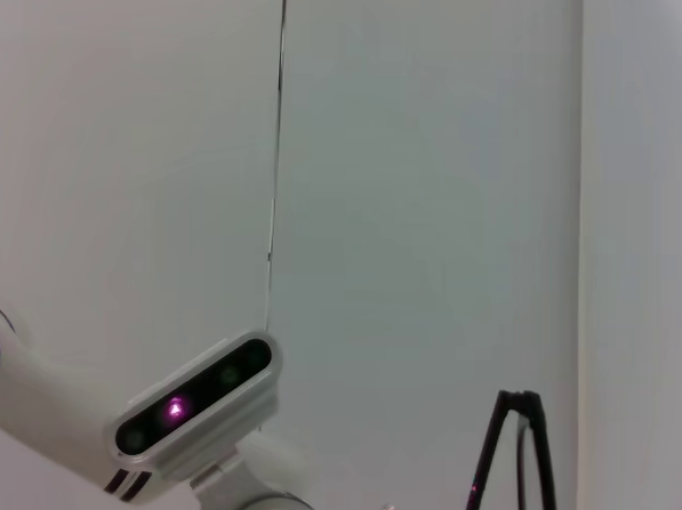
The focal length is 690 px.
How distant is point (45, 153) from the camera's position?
76.9 cm

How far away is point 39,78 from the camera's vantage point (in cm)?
76.2

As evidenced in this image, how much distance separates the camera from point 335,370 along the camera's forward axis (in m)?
0.828

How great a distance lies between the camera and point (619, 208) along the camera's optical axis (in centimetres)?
81.0

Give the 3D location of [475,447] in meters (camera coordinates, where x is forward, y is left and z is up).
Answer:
(0.849, -0.166, -0.237)

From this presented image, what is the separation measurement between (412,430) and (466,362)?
0.107 metres

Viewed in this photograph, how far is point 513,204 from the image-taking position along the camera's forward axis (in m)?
0.863

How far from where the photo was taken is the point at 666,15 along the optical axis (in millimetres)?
709

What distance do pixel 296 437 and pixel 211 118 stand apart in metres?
0.383

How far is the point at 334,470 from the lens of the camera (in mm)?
821

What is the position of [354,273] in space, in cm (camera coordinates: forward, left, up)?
(83.3, -1.7, -2.2)

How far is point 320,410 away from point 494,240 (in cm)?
29.9

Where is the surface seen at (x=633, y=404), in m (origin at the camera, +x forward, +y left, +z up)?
(0.801, -0.339, -0.174)

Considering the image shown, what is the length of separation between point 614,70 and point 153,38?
52.2 centimetres

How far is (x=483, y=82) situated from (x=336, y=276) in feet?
0.968

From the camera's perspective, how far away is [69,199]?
0.777 metres

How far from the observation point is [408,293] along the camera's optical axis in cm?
84.6

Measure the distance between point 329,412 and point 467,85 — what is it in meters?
0.427
